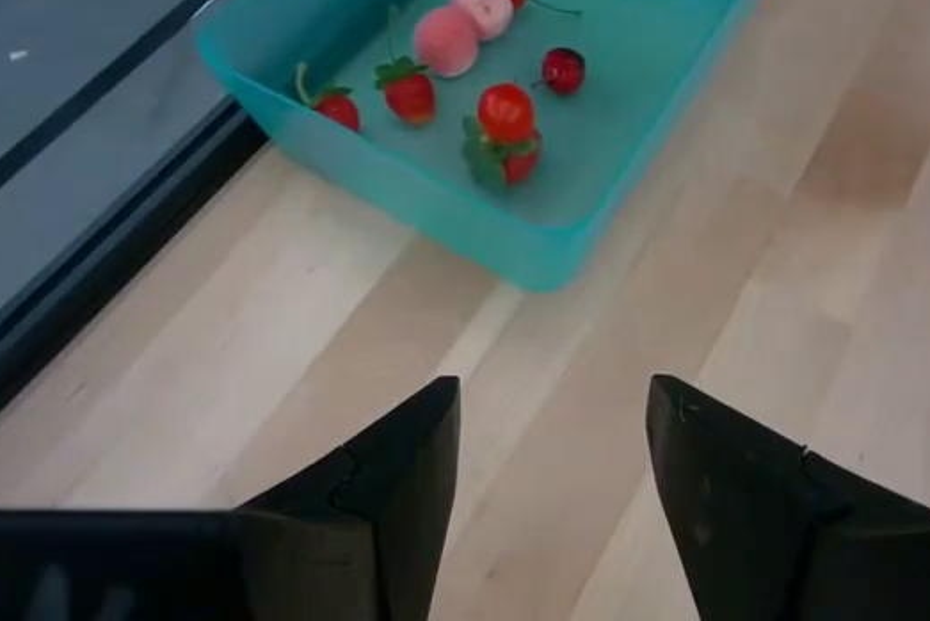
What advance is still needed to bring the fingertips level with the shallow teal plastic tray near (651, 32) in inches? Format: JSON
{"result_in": 10.0}
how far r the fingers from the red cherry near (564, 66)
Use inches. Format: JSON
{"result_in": 9.1}
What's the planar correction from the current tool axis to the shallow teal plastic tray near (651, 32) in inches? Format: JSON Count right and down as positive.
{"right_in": 2.8, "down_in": -3.5}
